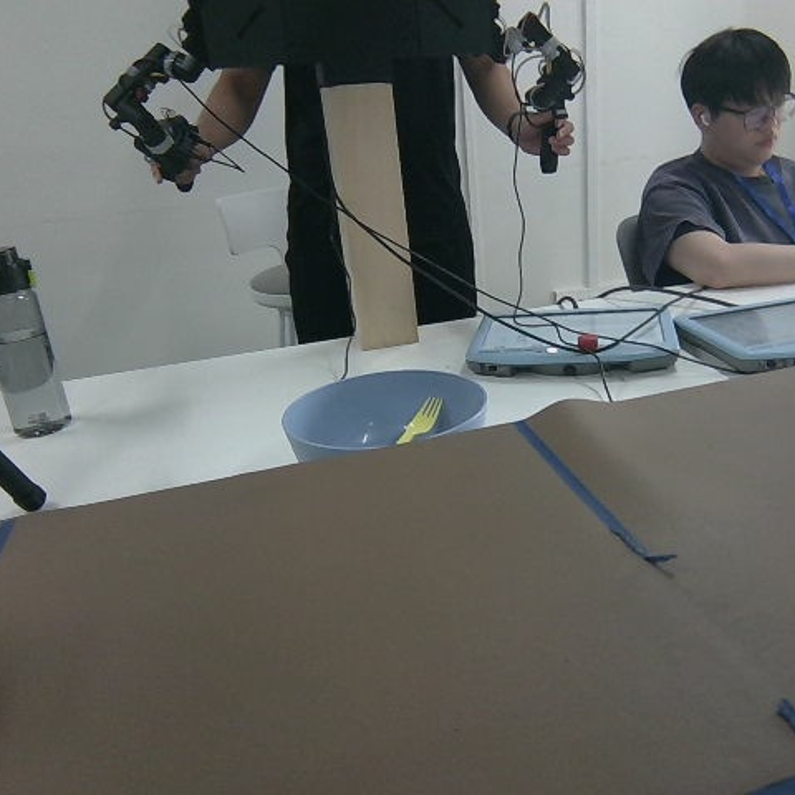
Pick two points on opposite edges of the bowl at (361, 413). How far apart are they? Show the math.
True size ≈ 19.4 cm
Opposite edges: (284, 427), (484, 390)
Size in pixels = √((484 - 284)² + (427 - 390)²) = 203 px
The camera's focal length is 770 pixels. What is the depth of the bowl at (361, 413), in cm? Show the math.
Depth = focal length × true size / size in pixels = 770 × 19.4 / 203 = 73.6 cm
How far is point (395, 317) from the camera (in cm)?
120.7
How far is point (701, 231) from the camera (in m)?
1.452
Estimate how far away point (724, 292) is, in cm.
136.0
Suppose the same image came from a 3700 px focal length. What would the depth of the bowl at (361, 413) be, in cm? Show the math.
Depth = focal length × true size / size in pixels = 3700 × 19.4 / 203 = 353.6 cm
